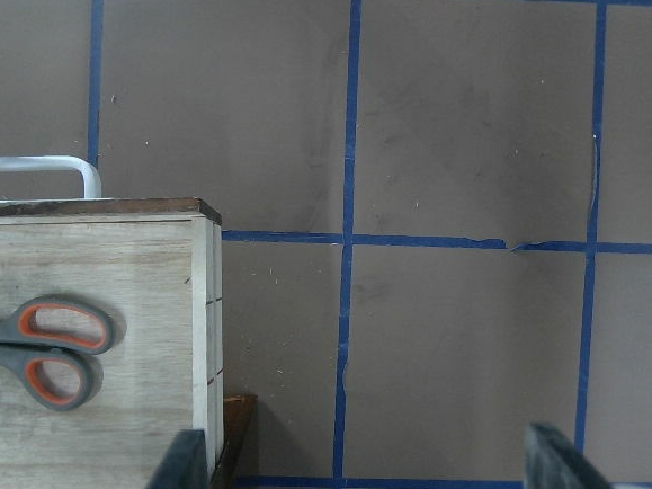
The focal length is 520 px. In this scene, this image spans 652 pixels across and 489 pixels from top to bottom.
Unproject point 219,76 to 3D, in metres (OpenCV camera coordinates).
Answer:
(-0.100, -0.158, 0.492)

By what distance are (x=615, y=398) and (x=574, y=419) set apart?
0.046 metres

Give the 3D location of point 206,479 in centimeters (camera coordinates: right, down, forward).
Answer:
(-3.4, 6.6, 14.6)

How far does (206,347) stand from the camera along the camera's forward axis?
1.083ft

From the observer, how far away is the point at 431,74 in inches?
19.67

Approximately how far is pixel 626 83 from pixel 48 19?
0.551 m

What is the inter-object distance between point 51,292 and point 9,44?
26.3cm

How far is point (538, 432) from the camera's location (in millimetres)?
140

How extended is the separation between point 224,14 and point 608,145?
1.272 feet

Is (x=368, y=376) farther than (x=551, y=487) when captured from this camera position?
Yes

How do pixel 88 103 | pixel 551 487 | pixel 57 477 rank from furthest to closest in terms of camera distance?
pixel 88 103 → pixel 57 477 → pixel 551 487

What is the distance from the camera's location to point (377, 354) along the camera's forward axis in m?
0.506

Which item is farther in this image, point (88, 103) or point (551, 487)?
point (88, 103)

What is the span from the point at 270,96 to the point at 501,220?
0.251 m

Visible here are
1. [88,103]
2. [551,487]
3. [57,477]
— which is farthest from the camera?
[88,103]

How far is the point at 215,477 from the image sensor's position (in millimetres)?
335

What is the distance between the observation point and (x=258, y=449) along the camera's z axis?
0.504 metres

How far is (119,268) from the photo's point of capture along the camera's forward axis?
1.248 feet

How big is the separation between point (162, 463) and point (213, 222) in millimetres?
250

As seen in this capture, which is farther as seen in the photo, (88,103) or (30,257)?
(88,103)

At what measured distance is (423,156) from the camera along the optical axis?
502 millimetres

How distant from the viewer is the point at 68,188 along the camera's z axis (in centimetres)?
49.1

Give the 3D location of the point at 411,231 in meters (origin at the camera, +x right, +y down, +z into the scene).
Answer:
(0.082, -0.012, 0.504)
